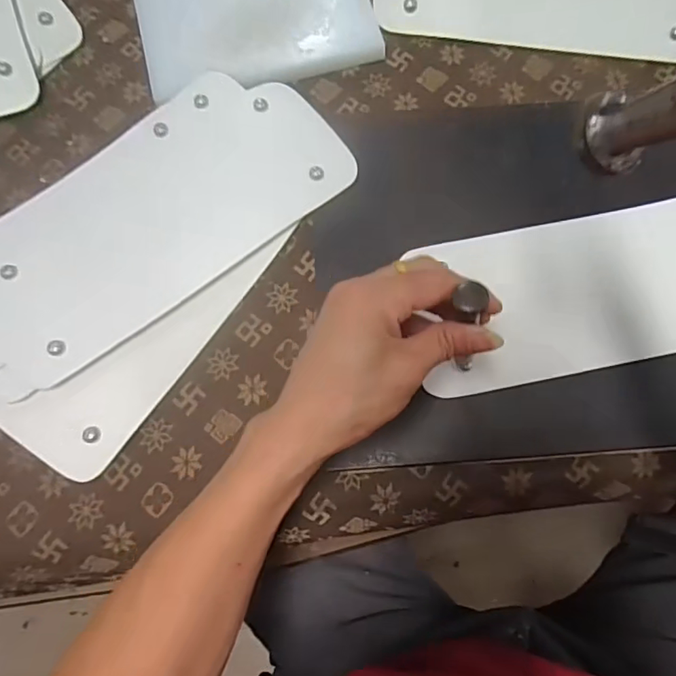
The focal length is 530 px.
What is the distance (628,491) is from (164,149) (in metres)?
0.447

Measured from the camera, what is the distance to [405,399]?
0.985 ft

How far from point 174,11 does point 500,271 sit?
365mm

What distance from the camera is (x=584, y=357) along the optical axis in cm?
37.1

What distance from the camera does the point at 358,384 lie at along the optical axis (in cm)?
28.5

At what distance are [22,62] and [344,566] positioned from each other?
51.3 cm

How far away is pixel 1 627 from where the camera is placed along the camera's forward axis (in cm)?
108.0

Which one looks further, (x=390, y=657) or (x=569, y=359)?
(x=390, y=657)

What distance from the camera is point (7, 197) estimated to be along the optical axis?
18.52 inches

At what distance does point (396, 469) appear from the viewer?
0.373m

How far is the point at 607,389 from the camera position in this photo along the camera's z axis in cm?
36.5

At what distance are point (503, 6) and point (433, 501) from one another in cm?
50.1

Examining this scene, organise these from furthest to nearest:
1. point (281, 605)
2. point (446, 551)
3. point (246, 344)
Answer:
point (446, 551) > point (281, 605) > point (246, 344)

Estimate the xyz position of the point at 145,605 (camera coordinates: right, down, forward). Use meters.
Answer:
(-0.100, 0.142, 0.285)

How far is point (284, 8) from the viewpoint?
486 mm

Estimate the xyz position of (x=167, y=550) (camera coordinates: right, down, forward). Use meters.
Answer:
(-0.092, 0.118, 0.297)

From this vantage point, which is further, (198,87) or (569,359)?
(198,87)

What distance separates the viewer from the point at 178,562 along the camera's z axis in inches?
11.45

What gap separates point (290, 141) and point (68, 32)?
0.781 feet

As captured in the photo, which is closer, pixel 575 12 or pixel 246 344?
pixel 246 344

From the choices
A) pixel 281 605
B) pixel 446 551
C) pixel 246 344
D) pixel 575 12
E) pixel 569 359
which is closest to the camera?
pixel 569 359

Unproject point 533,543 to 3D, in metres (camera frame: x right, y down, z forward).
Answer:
(0.397, 0.417, 1.019)

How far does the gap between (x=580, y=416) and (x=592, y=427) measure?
0.011 meters
